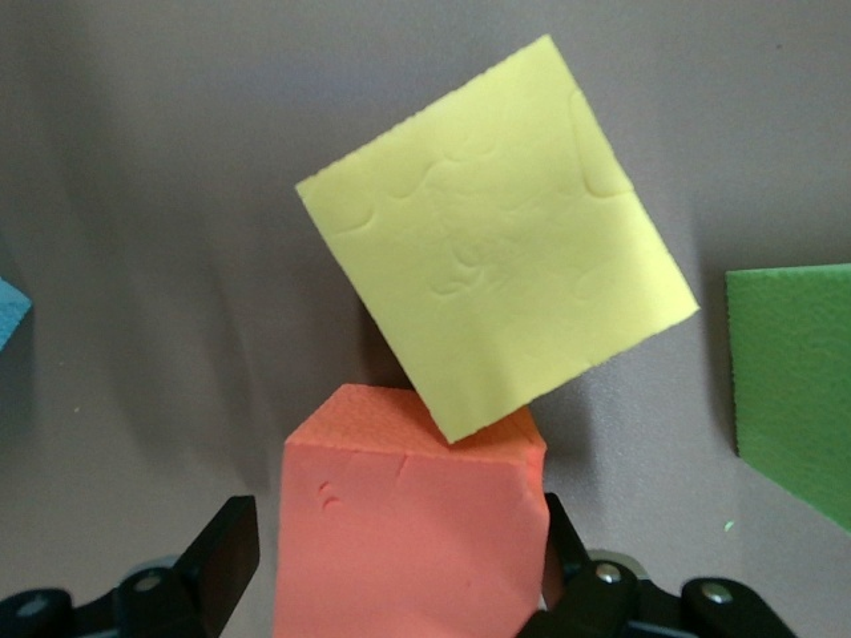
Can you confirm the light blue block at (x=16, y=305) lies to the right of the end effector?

No

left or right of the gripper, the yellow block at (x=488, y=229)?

Right

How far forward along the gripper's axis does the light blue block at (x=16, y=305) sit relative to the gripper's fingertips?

1.2 cm

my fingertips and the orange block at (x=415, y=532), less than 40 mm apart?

No

